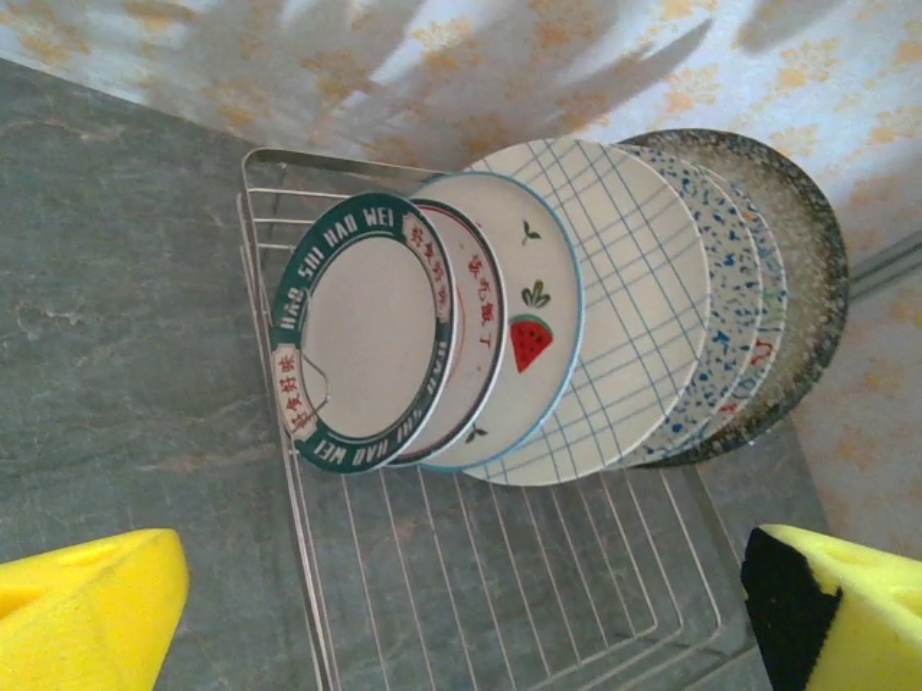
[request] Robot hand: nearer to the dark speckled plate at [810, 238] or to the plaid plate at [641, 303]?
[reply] plaid plate
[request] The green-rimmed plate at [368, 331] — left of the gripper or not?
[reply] Yes.
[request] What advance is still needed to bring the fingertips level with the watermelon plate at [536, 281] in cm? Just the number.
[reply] 27.4
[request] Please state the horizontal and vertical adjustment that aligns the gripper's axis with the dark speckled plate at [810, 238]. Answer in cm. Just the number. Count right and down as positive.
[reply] [23.6, 2.8]
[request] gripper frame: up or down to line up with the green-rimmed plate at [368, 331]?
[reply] down
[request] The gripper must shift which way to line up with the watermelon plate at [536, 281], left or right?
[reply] right
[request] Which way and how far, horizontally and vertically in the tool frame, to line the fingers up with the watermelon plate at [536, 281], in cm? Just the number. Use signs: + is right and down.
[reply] [4.7, 4.7]
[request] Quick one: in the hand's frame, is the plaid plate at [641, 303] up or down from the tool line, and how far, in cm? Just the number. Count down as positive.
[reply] 6.3
